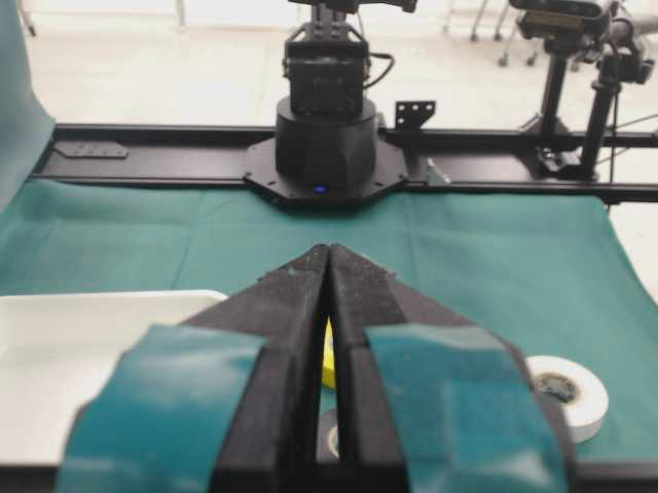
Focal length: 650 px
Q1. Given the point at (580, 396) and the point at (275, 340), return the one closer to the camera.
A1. The point at (275, 340) is nearer.

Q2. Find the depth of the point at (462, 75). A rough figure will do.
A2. Estimated at 353 centimetres.

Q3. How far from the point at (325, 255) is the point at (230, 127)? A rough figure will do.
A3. That's roughly 81 centimetres.

